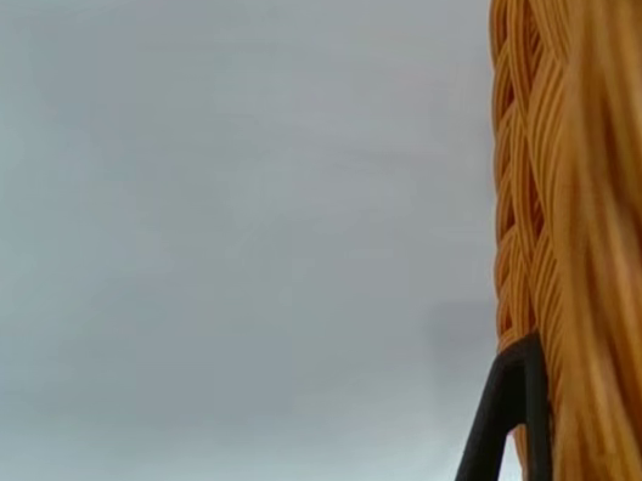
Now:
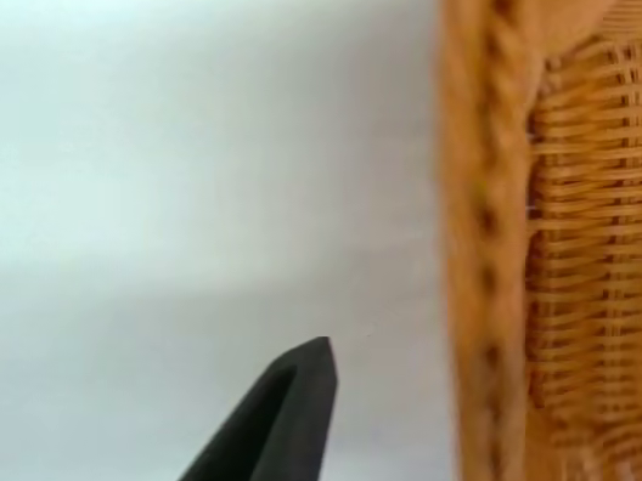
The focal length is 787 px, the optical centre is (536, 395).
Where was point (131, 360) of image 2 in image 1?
[309, 286]
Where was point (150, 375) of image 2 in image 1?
[318, 303]
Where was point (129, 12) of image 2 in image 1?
out of view
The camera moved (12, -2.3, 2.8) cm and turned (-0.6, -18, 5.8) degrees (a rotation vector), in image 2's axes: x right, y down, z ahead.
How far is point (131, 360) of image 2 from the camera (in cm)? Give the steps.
In image 1: (309, 286)
Lens distortion: small
Corrected for the turn = (309, 286) rotated by (0.6, 18, -5.8) degrees = (552, 292)
Disparity in x = 552 - 131 = 421 px
Pixels from centre = 552 - 536 = 16 px
Depth = (focal length · move right - pixels from centre · move ahead) / disparity = (787 · 12 - 16 · 2.8) / 421 = (9444 - 44.8) / 421 = 9399.2 / 421 = 22.3 cm
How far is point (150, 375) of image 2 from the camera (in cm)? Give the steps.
In image 1: (318, 303)
Lens distortion: small
Corrected for the turn = (318, 303) rotated by (0.6, 18, -5.8) degrees = (562, 308)
Disparity in x = 562 - 150 = 412 px
Pixels from centre = 562 - 536 = 26 px
Depth = (focal length · move right - pixels from centre · move ahead) / disparity = (787 · 12 - 26 · 2.8) / 412 = (9444 - 72.8) / 412 = 9371.2 / 412 = 22.7 cm
